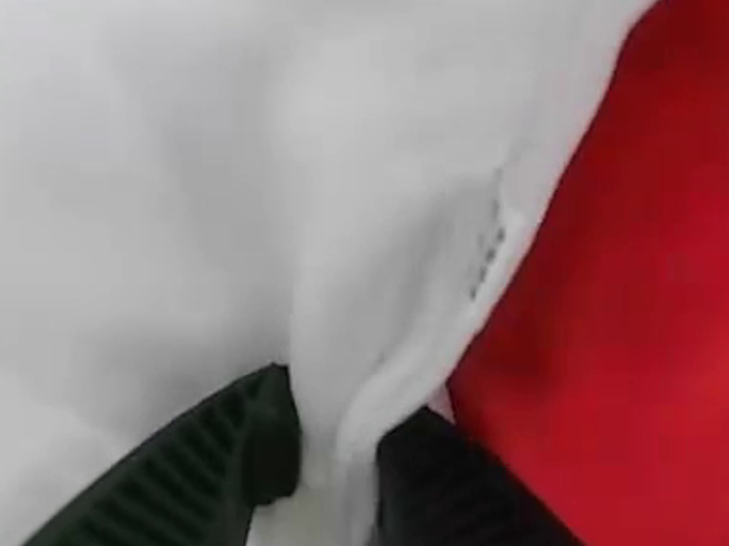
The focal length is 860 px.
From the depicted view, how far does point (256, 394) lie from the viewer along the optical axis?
0.123 metres

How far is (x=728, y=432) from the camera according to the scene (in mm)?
145

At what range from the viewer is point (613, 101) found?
0.132m

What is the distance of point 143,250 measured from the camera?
0.438ft

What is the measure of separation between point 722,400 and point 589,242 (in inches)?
1.37

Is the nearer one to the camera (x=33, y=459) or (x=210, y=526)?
(x=210, y=526)

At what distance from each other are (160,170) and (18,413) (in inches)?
1.84

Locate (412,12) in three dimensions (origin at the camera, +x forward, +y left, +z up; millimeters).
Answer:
(123, -7, 38)

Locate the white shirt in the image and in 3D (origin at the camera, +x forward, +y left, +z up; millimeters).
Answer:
(126, 44), at (126, 35, 34)

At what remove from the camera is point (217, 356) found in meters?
0.136

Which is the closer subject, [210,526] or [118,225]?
[210,526]

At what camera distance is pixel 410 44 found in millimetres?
124

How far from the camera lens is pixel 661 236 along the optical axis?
0.141 metres

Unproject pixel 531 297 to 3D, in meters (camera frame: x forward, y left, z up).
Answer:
(0.138, -0.027, -0.004)

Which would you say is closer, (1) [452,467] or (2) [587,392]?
(1) [452,467]

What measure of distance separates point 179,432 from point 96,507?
0.055ft

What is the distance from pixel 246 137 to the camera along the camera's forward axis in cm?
12.8
